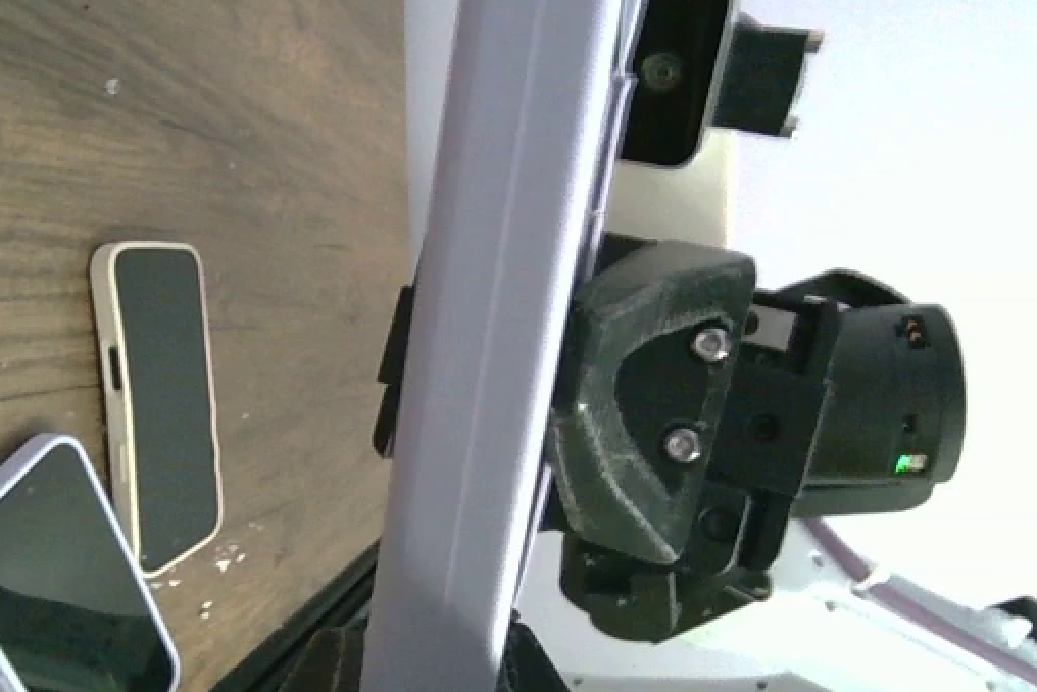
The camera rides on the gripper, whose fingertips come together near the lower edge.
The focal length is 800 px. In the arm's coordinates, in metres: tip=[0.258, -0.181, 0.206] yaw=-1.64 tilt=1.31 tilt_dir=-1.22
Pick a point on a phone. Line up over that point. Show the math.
Phone: pixel (29, 568)
Spot straight below the gripper: left of the picture
Error right in the picture: about 0.146 m
Error up in the picture: about -0.038 m
Picture right, in the arm's axes = (cos(yaw), sin(yaw)) = (cos(-1.64), sin(-1.64)) = (-0.069, -0.998)
Picture up, in the arm's axes = (-sin(yaw), cos(yaw)) = (0.998, -0.069)
Move = error right * picture right + error up * picture up = 0.146 * (-0.069, -0.998) + (-0.038) * (0.998, -0.069) = (-0.048, -0.143) m
Goal = tip + move = (0.258, -0.181) + (-0.048, -0.143) = (0.210, -0.324) m
Length of the move = sqrt((-0.048)^2 + (-0.143)^2) = 0.151 m
Lined up before moving (within 0.02 m)? 0.151 >= 0.02, so no
